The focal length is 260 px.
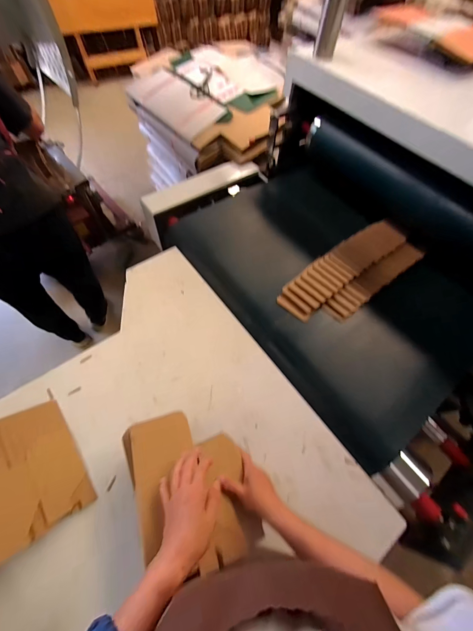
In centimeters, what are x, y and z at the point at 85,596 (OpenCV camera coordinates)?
(-29.8, 55.6, 52.8)

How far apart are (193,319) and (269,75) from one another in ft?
4.813

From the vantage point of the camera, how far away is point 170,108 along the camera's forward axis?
129.5cm

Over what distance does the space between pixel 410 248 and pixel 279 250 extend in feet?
1.553

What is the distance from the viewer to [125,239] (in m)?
2.071

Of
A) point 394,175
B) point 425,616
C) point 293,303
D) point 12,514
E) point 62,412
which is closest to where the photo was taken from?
point 425,616

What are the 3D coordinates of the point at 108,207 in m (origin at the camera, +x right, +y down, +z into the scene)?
(-0.990, -0.833, 2.036)

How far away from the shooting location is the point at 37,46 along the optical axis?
1374 millimetres

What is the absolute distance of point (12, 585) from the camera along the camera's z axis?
531mm

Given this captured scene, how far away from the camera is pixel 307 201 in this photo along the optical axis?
1.189m

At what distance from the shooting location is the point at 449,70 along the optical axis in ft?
3.183

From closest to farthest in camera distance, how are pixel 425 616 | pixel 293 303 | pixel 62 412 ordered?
pixel 425 616
pixel 62 412
pixel 293 303

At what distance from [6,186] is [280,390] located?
1.046 meters

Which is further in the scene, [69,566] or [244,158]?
[244,158]

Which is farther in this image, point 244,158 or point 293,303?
point 244,158

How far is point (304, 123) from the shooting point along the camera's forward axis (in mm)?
1062

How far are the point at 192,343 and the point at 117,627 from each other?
55.0 cm

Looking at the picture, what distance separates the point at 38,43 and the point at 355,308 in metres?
2.047

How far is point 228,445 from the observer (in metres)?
0.557

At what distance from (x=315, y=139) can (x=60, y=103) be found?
208.3 centimetres

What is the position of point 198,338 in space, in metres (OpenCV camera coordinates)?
(-0.113, 0.069, 0.788)

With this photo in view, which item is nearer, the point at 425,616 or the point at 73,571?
the point at 425,616

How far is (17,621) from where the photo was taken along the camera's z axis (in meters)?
0.509
